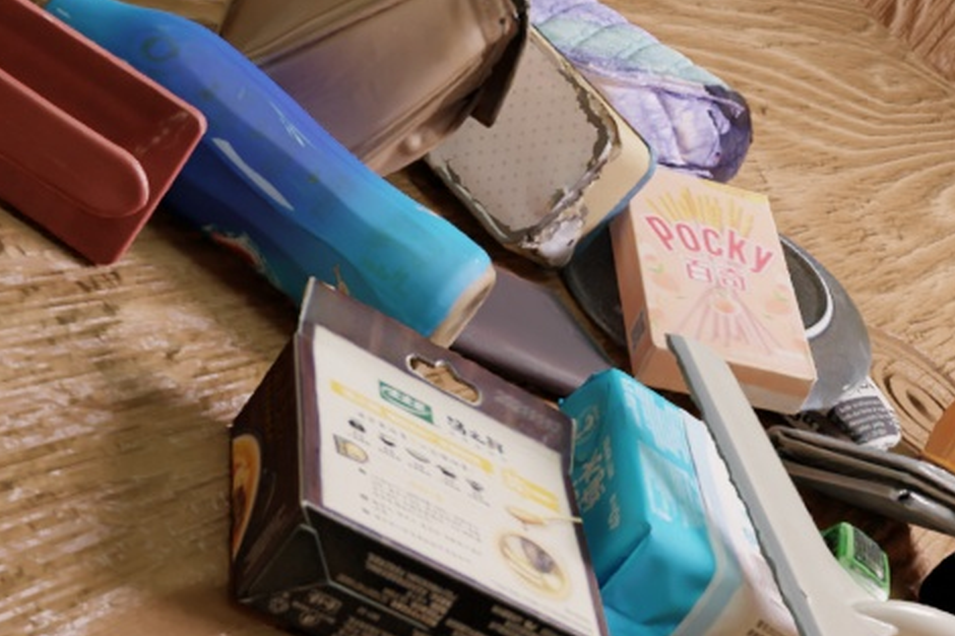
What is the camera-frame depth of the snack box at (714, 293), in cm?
92.5
